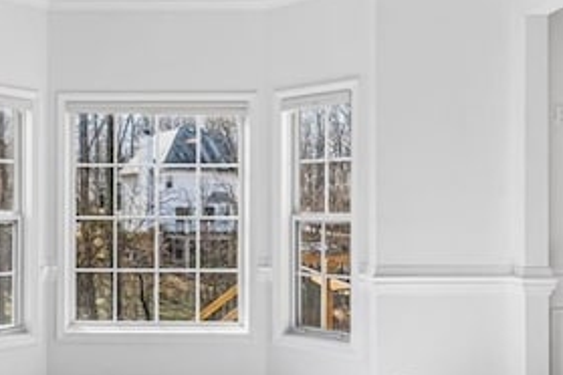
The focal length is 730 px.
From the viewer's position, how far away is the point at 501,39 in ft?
13.9

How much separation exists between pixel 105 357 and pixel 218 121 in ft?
5.43

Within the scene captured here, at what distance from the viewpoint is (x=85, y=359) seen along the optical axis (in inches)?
173

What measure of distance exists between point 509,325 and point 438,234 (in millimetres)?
610

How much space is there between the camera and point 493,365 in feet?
13.7

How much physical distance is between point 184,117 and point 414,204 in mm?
1508

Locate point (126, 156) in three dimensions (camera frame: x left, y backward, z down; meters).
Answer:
(1.00, -4.59, -0.20)

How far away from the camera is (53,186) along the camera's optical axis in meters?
4.40

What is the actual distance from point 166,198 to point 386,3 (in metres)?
1.74

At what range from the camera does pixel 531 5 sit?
4.08 m

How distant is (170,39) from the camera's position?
452 cm

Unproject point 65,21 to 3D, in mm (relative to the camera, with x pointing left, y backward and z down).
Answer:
(1342, -4413, -1041)

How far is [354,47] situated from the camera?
4.28 meters

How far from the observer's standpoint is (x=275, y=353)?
180 inches

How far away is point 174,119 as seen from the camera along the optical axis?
4.64m

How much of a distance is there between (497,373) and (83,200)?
259cm

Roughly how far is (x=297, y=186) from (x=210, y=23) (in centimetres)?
115

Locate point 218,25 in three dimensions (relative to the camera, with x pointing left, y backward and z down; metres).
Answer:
(0.40, -4.58, -1.01)
